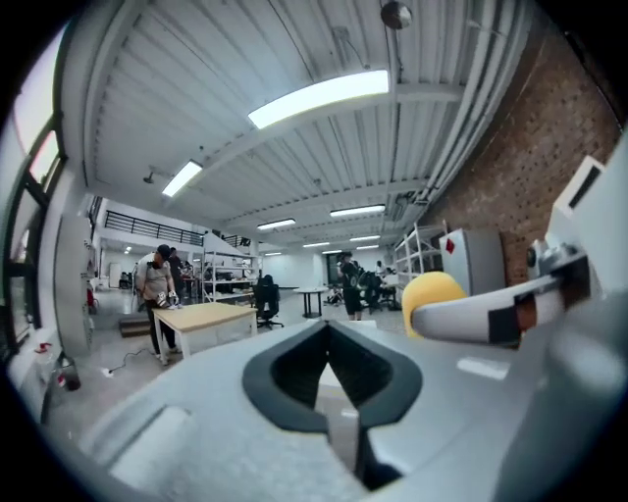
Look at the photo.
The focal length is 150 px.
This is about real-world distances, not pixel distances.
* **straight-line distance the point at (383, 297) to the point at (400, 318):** 1.3 m.
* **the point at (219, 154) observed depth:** 1.4 m.
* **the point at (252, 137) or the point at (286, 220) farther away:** The point at (286, 220).
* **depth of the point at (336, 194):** 2.7 m.
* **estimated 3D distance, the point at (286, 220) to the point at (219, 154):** 1.9 m.
